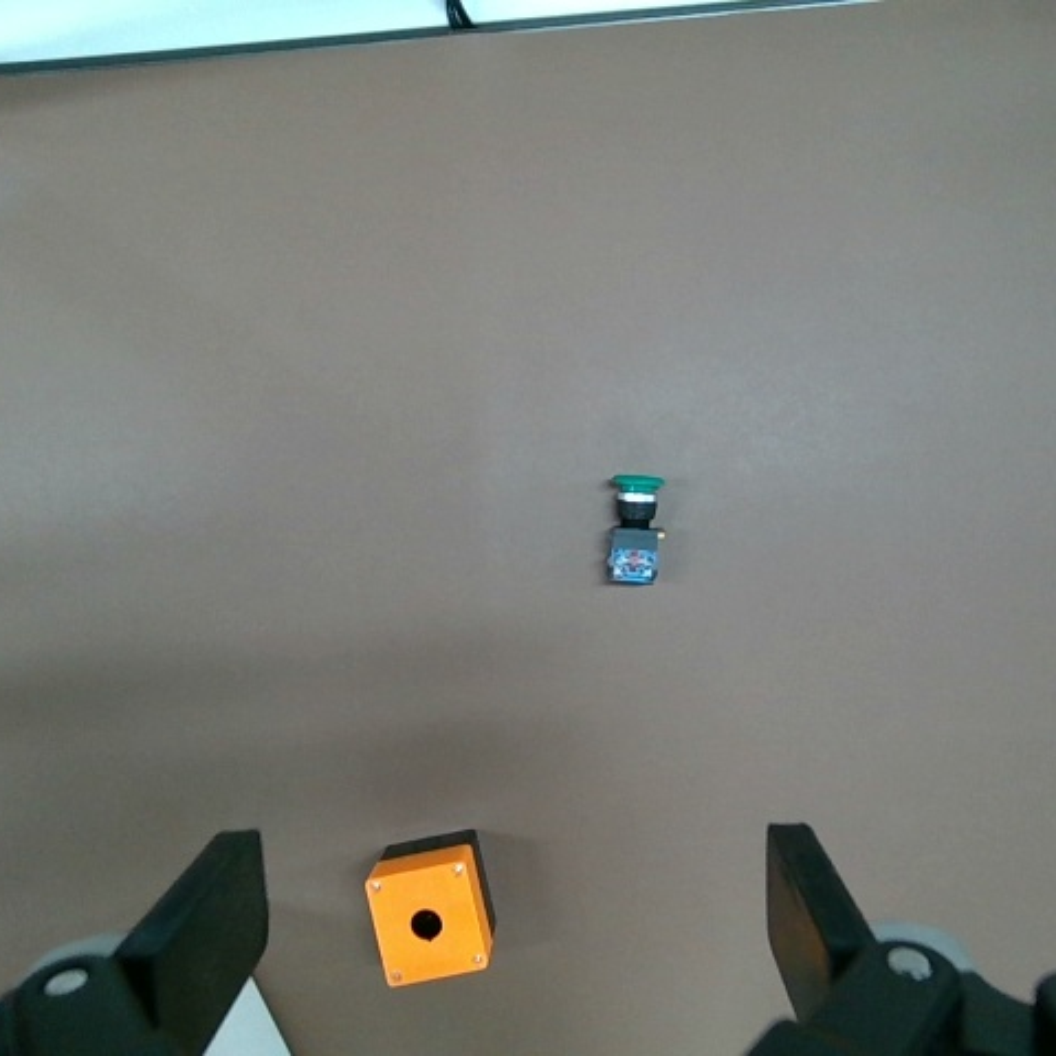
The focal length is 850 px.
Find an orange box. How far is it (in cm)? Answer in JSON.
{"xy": [427, 892], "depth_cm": 59.3}
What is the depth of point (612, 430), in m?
0.64
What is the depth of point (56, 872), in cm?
66.2
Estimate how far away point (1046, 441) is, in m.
0.63
